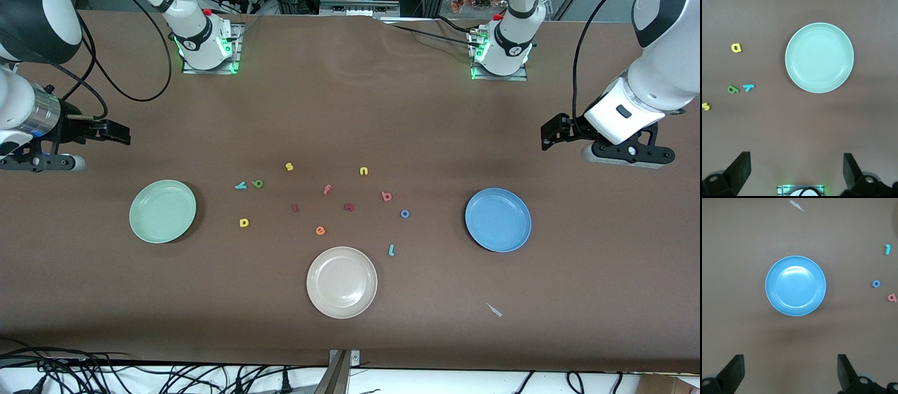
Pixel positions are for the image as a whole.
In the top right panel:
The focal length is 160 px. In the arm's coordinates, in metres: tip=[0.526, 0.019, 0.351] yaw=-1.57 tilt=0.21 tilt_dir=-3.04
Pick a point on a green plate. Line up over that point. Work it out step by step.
Green plate: pixel (820, 57)
Going straight down, the gripper lands at: (801, 83)
Gap right in the image: about 0.058 m
Gap up in the image: about 0.074 m
Image right, in the arm's axes = (cos(yaw), sin(yaw)) = (cos(-1.57), sin(-1.57)) = (0.001, -1.000)
Image up, in the arm's axes = (-sin(yaw), cos(yaw)) = (1.000, 0.001)
Move = gap right * image right + gap up * image up = 0.058 * (0.001, -1.000) + 0.074 * (1.000, 0.001) = (0.074, -0.058) m
Target = tip + move = (0.526, 0.019) + (0.074, -0.058) = (0.600, -0.039) m
Distance to move = sqrt(0.074^2 + (-0.058)^2) = 0.094 m
Lined up before moving (within 0.02 m)? 0.094 >= 0.02, so no
